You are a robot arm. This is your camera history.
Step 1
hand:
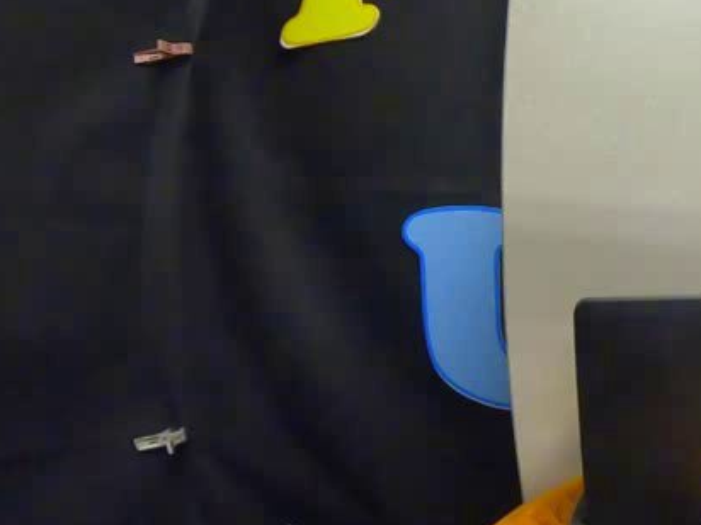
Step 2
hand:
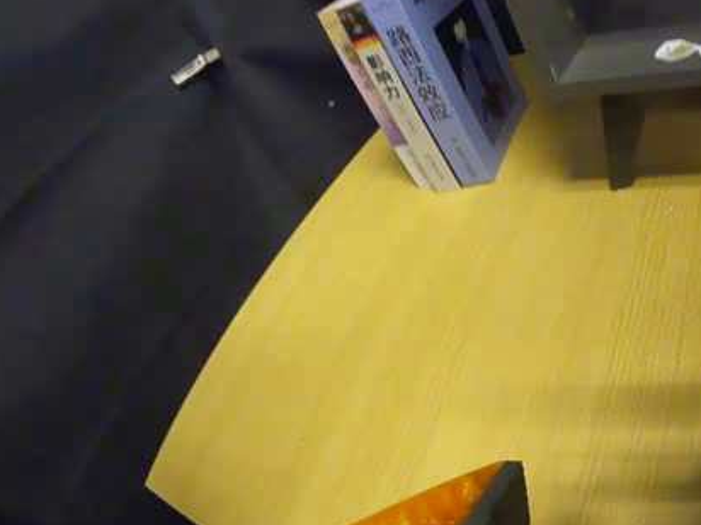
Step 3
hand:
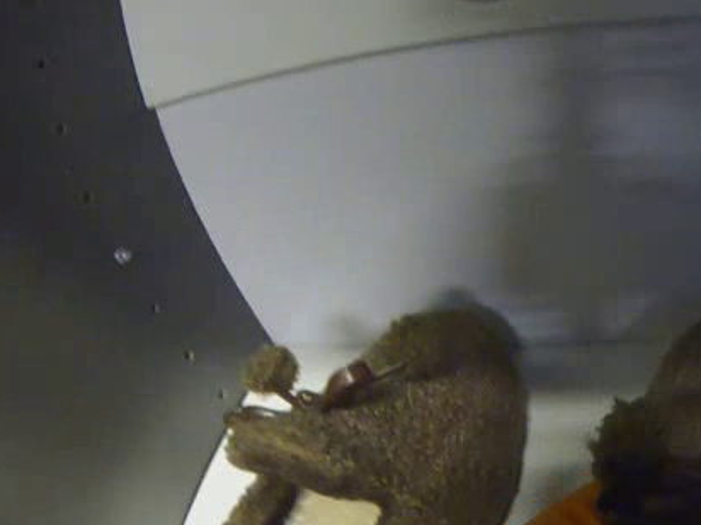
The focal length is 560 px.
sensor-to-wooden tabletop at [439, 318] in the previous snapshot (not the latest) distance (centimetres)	41.8
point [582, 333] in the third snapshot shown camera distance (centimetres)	23.2
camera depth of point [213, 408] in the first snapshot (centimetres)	87.5
